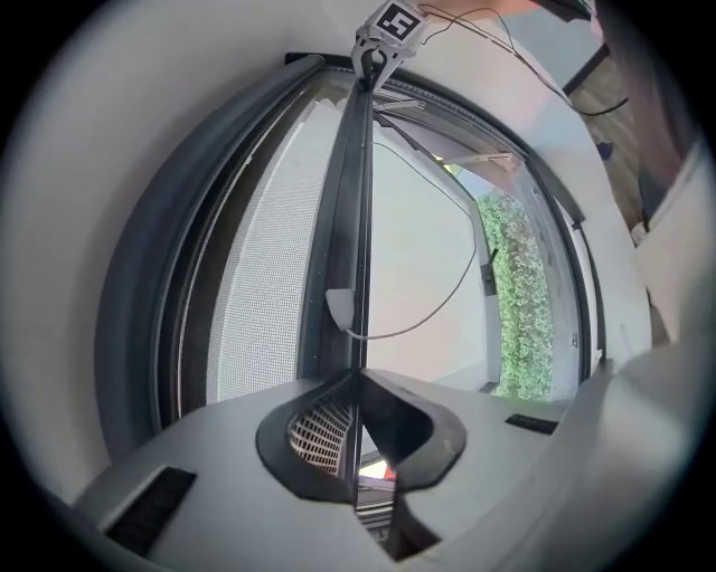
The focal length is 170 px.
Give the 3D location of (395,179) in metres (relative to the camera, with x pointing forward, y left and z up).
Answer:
(0.397, -0.097, 0.281)

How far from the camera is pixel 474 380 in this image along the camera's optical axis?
42.9 cm

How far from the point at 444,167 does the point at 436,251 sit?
0.394m

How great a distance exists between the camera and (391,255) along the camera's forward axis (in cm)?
32.4

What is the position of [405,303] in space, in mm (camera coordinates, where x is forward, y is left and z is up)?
(323, -92, -34)

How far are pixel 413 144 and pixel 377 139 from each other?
0.143 metres

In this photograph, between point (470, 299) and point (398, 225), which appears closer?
point (398, 225)

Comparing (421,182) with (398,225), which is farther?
(421,182)

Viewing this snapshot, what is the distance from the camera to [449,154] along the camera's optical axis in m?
0.509

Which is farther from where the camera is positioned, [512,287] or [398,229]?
[512,287]

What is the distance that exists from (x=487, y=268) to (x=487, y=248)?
0.096 meters

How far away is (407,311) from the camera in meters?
0.324

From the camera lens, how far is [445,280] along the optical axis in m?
0.423

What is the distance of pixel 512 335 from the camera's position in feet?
8.067

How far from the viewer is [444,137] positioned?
44.0 cm

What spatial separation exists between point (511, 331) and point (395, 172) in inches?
144.66

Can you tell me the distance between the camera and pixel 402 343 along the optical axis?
30.1 centimetres

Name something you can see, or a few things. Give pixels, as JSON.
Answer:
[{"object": "screen mesh", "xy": [258, 279]}]
